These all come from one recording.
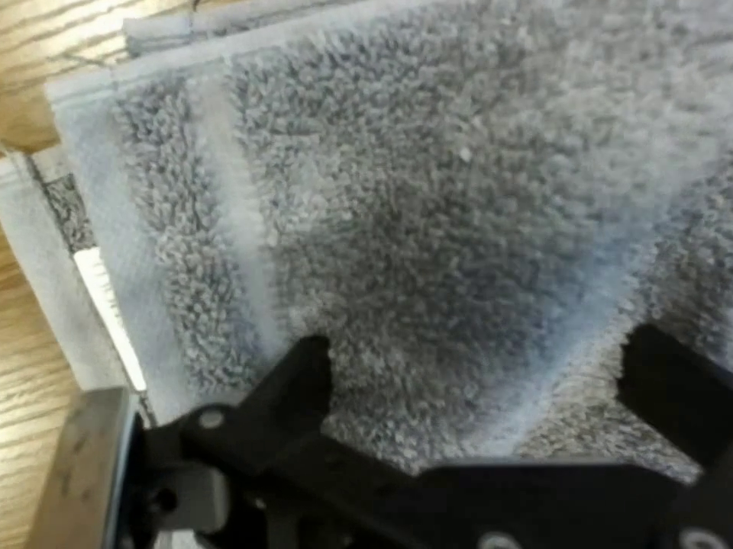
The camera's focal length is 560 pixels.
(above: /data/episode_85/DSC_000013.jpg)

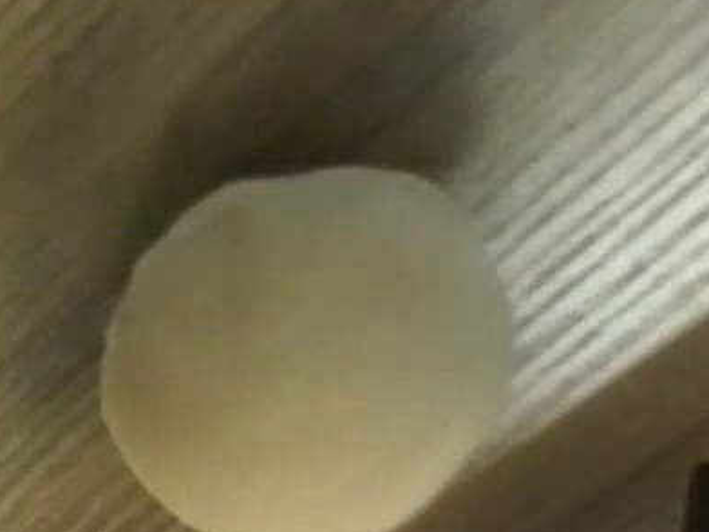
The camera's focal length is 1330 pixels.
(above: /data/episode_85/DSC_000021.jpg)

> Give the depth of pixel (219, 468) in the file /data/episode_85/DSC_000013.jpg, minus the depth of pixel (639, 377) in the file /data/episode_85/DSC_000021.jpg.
-11.3 cm
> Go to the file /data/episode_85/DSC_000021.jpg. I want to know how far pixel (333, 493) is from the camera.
around 15.6 cm
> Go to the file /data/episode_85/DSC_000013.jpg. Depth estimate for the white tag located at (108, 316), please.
around 15.2 cm
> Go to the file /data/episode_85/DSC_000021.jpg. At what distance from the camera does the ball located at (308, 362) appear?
around 15.1 cm
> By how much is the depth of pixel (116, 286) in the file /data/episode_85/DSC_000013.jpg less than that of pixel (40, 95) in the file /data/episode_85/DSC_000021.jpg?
2.3 cm
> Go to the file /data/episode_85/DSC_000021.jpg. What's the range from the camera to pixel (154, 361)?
around 15.5 cm
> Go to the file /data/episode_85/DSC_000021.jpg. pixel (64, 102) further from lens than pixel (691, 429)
no
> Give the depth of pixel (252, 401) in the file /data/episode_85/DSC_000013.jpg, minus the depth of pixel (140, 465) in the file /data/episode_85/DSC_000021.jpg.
-4.9 cm
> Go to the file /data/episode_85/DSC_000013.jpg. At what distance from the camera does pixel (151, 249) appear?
around 14.4 cm
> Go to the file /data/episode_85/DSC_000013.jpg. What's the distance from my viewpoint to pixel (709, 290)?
around 14.8 cm
